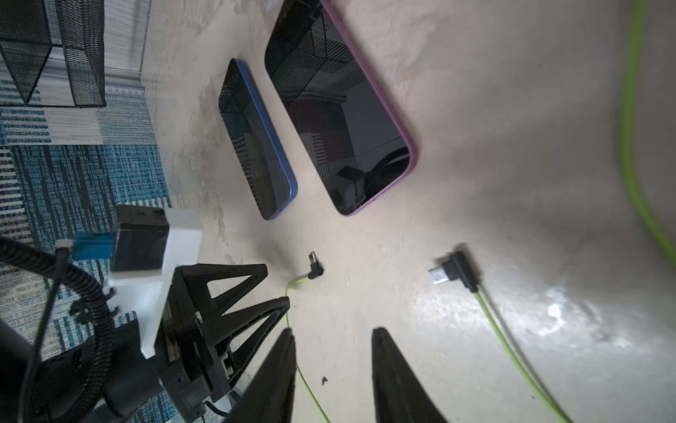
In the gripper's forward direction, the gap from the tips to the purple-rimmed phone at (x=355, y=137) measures ten centimetres.
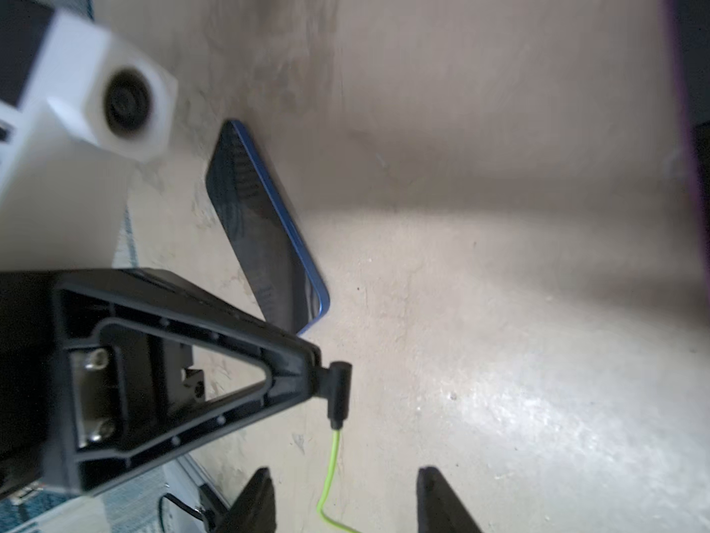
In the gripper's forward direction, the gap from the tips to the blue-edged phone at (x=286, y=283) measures fifteen centimetres.
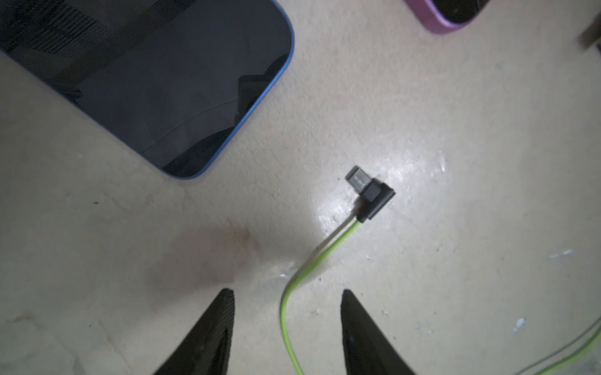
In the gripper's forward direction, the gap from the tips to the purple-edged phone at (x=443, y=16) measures three centimetres.
